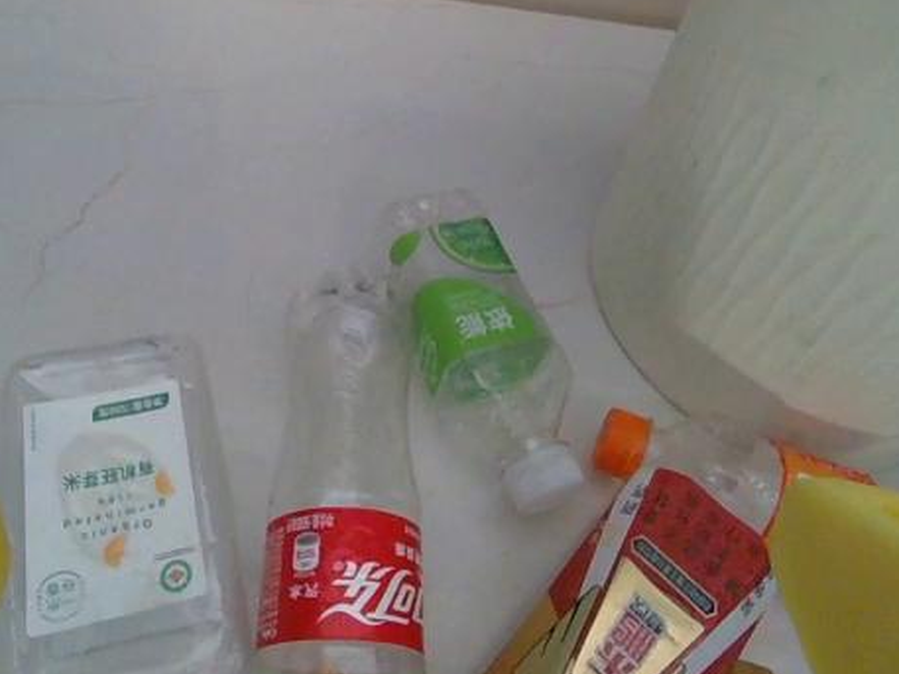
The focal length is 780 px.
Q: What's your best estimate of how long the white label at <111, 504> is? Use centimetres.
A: 8cm
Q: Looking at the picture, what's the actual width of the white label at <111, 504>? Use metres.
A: 0.06m
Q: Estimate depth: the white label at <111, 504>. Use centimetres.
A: 29cm
